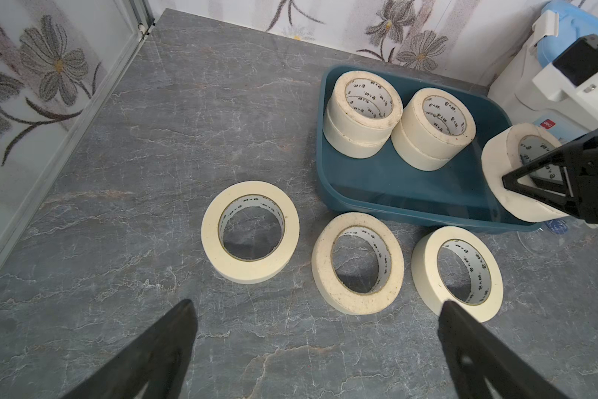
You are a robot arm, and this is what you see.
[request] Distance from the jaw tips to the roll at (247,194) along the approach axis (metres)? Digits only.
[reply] 0.214
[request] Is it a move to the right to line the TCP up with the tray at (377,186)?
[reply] yes
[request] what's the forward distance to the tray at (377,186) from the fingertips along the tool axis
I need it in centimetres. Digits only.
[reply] 29.3
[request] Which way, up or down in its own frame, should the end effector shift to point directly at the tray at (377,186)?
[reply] down
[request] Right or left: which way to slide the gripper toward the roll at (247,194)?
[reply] left
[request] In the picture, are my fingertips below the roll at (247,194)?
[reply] yes
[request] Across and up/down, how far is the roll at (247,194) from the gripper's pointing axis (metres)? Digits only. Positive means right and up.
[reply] [-0.086, -0.082]
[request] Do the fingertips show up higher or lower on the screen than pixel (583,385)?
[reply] higher
